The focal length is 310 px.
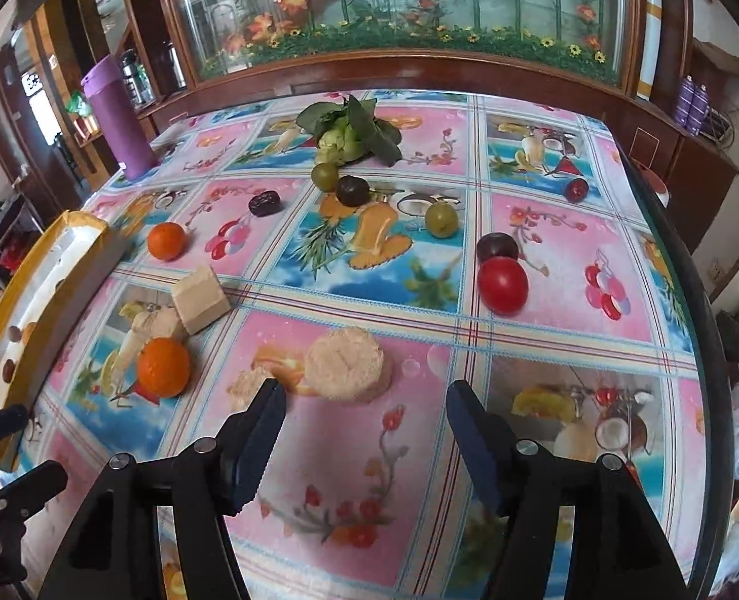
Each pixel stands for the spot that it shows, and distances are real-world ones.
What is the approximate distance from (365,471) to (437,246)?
14.7cm

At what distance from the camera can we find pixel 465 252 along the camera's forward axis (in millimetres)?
200

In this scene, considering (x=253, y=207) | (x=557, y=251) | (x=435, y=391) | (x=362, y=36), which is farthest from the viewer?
(x=362, y=36)

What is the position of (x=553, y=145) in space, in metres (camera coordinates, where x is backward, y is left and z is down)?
(-0.268, -0.203, -0.169)

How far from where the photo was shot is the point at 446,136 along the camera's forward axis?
11.64 inches

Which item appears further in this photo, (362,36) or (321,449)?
(362,36)

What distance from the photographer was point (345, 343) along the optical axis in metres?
0.14

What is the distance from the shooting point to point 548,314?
165mm

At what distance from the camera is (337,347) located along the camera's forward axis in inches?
5.30

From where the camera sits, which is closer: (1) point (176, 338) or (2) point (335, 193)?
(1) point (176, 338)

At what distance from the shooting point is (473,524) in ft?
0.35

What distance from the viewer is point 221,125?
1.299 ft

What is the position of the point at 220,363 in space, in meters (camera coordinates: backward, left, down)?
(-0.165, 0.087, 0.037)

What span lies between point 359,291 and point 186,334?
11.6 cm

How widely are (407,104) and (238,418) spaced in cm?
37.6

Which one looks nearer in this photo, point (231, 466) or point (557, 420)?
point (231, 466)

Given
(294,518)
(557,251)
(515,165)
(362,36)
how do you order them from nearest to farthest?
(294,518), (557,251), (515,165), (362,36)

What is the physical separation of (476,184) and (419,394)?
0.19 metres

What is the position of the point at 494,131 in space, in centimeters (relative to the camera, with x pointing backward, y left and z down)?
(-28.7, -13.8, -18.5)

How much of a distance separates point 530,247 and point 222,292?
0.675 ft

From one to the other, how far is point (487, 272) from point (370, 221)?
101 mm

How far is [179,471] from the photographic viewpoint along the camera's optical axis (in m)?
0.06

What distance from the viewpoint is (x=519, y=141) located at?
0.910ft
